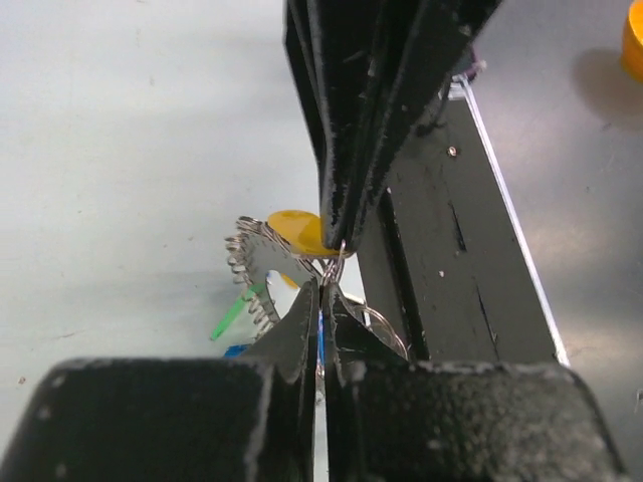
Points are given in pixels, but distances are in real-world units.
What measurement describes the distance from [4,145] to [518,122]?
49.8 centimetres

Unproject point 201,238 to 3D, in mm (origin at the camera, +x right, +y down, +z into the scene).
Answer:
(-102, -5, 322)

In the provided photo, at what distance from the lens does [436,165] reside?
392 millimetres

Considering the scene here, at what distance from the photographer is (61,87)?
1.135 ft

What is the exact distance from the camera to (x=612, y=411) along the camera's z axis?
0.333m

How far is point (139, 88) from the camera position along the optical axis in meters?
0.361

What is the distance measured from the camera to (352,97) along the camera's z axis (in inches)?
3.74

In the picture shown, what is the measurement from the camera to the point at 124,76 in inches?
14.28

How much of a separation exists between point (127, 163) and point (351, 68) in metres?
0.301

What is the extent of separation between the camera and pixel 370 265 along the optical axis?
0.348 metres

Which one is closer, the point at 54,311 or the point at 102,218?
the point at 54,311

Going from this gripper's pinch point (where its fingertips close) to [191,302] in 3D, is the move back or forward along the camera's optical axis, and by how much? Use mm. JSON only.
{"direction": "forward", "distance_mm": 153}

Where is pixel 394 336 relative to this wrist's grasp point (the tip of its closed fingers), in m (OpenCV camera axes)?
(0.059, 0.059, 0.176)

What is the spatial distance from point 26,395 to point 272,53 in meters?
0.364

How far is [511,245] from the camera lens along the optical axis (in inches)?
14.74

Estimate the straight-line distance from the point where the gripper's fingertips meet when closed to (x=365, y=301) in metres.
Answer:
0.196

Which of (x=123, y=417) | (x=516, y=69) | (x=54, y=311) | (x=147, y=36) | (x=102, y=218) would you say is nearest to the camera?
(x=123, y=417)

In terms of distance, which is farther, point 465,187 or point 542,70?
point 542,70

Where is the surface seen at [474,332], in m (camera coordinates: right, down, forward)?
(0.128, 0.076, 0.335)

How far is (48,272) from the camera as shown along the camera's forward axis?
29.0cm

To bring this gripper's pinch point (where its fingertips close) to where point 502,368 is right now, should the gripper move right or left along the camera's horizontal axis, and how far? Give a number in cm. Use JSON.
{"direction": "right", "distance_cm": 1.8}

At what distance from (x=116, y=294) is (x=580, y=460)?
31.9cm

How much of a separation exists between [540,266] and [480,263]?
0.064 meters

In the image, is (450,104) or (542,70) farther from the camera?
(542,70)

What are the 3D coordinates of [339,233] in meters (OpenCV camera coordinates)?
(0.005, -0.003, 0.129)

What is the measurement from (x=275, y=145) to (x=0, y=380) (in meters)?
0.273

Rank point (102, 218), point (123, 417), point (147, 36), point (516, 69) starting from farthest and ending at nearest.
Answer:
point (516, 69) > point (147, 36) > point (102, 218) > point (123, 417)
